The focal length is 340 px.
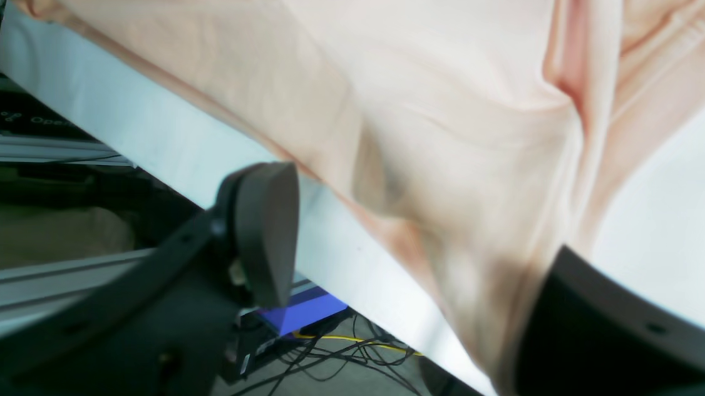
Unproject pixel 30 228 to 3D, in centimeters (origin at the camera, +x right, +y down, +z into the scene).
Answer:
(-77.3, 7.4, 84.7)

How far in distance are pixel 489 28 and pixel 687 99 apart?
0.073 m

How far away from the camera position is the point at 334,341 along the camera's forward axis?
101.4cm

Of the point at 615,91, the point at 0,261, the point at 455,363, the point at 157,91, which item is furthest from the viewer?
the point at 0,261

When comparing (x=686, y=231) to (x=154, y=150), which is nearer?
(x=686, y=231)

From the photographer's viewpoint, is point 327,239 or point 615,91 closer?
point 615,91

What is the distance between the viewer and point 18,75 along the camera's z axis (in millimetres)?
496

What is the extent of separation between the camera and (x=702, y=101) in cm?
11.3

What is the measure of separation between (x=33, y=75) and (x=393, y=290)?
56.5cm

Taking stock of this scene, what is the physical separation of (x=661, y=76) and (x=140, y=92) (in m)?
0.366

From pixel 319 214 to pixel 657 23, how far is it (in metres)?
0.171

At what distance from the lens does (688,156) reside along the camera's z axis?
4.59 inches

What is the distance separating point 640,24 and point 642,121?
3.2 cm

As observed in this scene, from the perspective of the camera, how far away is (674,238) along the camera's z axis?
4.74 inches

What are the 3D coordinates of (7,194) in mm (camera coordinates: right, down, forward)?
(-824, -9, 843)

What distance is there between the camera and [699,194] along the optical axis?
0.379 feet

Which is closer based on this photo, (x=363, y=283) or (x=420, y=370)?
(x=363, y=283)

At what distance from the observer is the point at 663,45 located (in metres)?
0.116

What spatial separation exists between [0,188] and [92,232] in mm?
207

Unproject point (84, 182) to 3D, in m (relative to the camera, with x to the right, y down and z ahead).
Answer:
(-0.735, -0.042, 0.970)

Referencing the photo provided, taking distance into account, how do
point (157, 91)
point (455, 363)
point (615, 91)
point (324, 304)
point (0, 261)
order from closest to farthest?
1. point (615, 91)
2. point (455, 363)
3. point (157, 91)
4. point (324, 304)
5. point (0, 261)

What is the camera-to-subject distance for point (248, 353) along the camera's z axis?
734 mm

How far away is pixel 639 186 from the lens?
0.398ft
